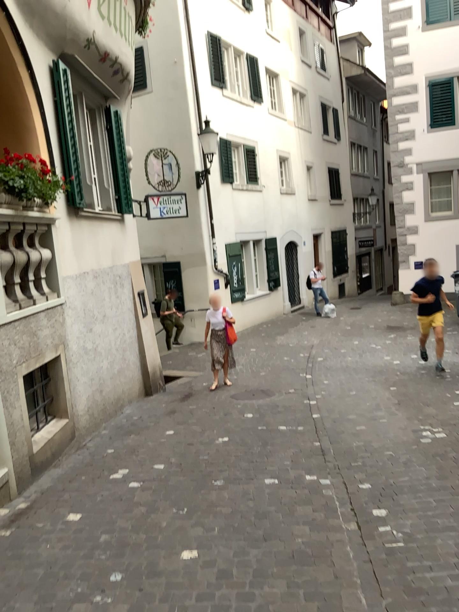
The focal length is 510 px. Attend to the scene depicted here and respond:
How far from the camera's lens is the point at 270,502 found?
3768 millimetres

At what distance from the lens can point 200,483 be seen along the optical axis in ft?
13.8

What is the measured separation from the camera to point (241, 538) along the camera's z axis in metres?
3.24

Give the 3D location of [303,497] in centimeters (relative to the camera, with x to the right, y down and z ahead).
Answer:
(55, 144, 382)

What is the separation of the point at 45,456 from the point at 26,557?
1816 millimetres

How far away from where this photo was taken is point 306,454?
15.6 ft

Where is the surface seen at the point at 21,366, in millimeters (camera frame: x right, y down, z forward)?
(-1808, 533, 4430)

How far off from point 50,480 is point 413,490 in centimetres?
295

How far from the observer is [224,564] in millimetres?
2932

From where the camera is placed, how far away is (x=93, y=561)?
3.01 meters

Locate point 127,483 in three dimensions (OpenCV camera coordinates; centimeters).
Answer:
(-86, 148, 425)

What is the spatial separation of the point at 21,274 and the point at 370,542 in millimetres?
3539

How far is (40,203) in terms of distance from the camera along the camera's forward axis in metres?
4.64

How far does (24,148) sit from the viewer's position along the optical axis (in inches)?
196

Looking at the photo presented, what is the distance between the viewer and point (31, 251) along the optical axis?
4.70 metres
